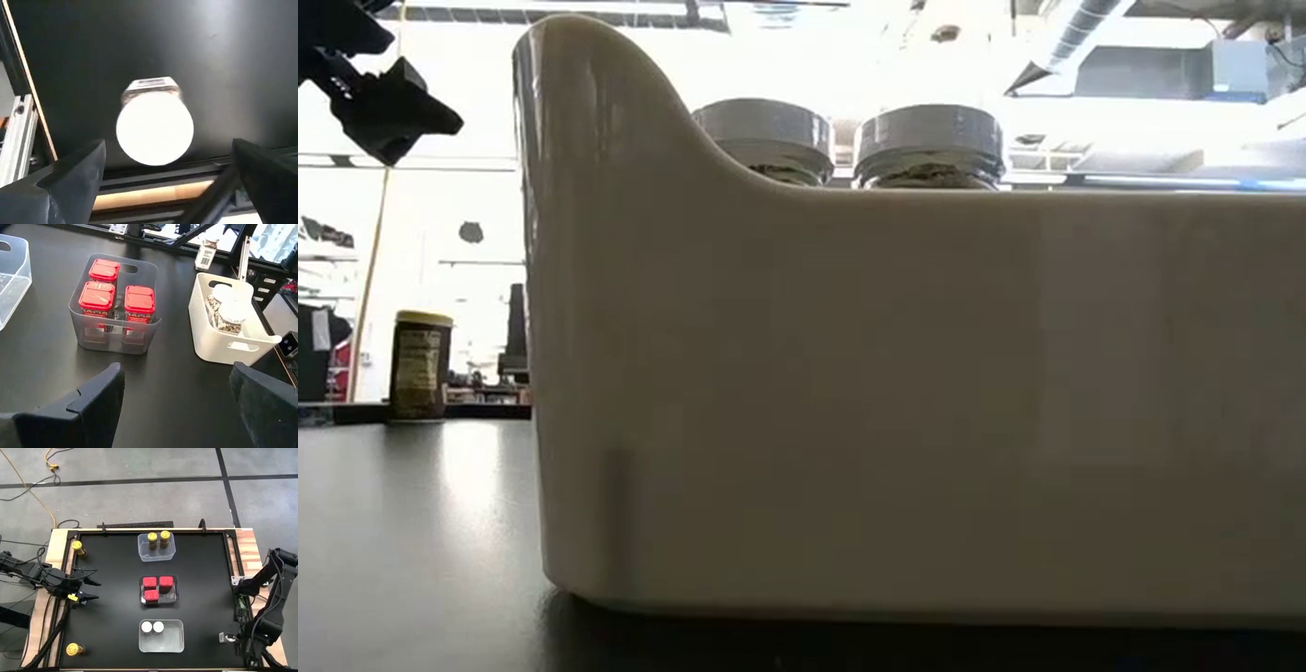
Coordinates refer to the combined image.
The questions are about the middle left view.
* **lateral move to align with the white plastic tub @ x=221, y=347:** Right 9.9 cm.
* **forward distance from fingertips along the gripper's axis to the white plastic tub @ x=221, y=347:** 22.8 cm.
